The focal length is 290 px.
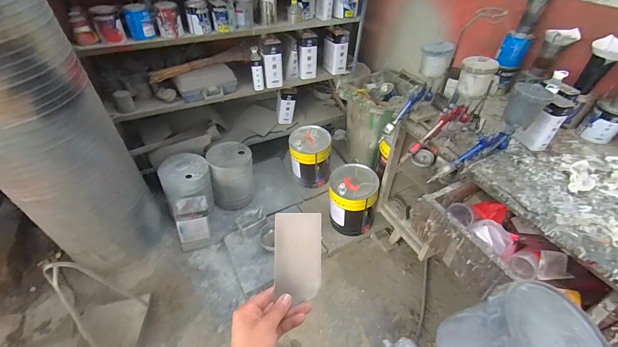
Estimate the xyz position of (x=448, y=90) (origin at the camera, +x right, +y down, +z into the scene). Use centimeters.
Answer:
(57.2, -34.1, 118.1)

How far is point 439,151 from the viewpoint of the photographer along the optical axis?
1089mm

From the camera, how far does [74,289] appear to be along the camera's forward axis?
1.521 meters

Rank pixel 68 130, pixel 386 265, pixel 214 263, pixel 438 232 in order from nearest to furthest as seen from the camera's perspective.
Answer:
pixel 438 232 < pixel 68 130 < pixel 386 265 < pixel 214 263

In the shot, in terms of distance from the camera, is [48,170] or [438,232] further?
[48,170]

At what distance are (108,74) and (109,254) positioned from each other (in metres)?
1.012

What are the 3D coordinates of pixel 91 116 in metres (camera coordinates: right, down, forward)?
(-0.910, -0.238, 1.206)

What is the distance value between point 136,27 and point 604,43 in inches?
72.96

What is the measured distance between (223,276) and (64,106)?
1.091 meters

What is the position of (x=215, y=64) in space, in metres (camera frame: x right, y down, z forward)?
(-0.551, -0.641, 1.701)

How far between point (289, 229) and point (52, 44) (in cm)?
117.1

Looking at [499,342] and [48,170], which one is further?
[48,170]

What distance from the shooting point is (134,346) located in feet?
4.429

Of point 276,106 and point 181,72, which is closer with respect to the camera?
point 181,72

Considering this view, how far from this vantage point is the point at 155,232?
1674 mm

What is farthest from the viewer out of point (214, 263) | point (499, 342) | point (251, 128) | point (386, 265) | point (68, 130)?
point (251, 128)

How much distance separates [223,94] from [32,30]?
0.867 meters

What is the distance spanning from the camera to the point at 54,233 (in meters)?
1.418

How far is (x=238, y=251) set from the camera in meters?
1.656

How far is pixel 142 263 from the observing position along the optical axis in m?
1.618

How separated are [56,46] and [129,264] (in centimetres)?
110.9

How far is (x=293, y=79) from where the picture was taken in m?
1.900

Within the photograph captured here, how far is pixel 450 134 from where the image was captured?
1.083 meters
